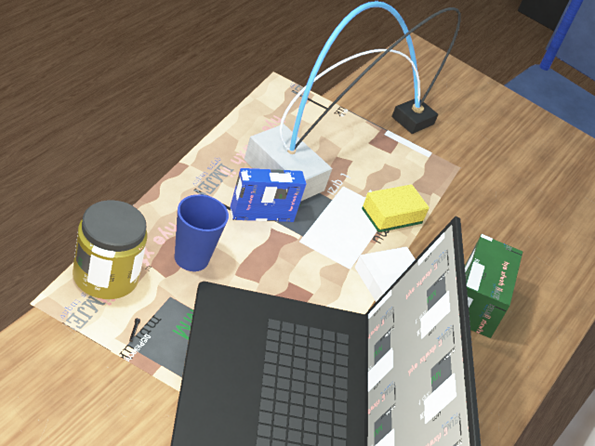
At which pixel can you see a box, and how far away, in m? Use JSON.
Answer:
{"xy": [490, 282], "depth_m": 1.444}

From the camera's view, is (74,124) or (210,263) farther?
(74,124)

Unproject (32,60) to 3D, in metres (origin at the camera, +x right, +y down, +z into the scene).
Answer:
(-0.800, -0.489, 3.101)

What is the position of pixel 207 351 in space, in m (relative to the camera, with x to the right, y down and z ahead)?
(-0.115, 0.165, 1.316)

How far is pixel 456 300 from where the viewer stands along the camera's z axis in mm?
1203

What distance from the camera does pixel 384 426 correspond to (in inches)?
48.90

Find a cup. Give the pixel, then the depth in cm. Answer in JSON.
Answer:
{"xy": [196, 241], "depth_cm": 137.2}

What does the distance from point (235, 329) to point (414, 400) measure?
0.27 metres

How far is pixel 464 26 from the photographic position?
3.86 meters

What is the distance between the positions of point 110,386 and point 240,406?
161mm

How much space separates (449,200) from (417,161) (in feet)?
0.32

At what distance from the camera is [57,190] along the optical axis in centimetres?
273.9

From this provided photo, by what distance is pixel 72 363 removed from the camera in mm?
1268

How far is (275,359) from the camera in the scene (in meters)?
1.33

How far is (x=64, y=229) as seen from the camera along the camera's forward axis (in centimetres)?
264.9

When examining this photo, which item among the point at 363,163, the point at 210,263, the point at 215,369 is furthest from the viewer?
the point at 363,163

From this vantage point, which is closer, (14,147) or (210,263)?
(210,263)

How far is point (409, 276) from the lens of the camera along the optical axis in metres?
1.35

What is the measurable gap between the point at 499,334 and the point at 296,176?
37.2 centimetres
